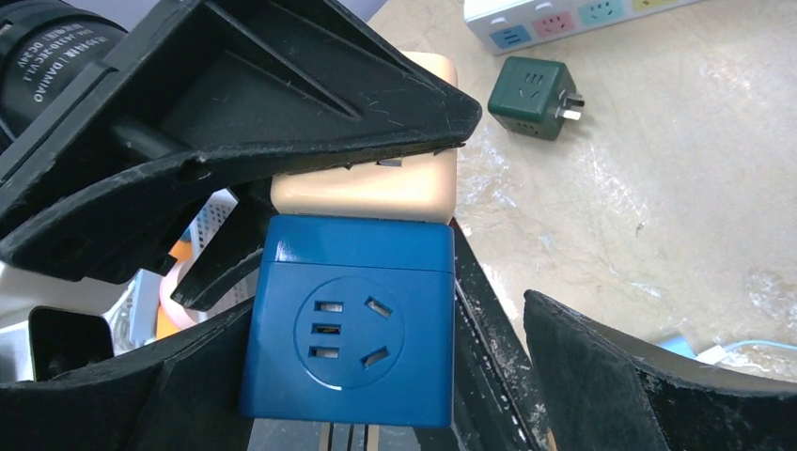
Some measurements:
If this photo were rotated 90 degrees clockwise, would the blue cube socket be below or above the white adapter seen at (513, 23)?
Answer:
Above.
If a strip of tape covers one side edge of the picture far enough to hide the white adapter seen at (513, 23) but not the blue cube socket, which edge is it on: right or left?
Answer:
Right.
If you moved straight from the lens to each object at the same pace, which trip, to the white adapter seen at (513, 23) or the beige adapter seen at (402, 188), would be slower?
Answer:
The white adapter.
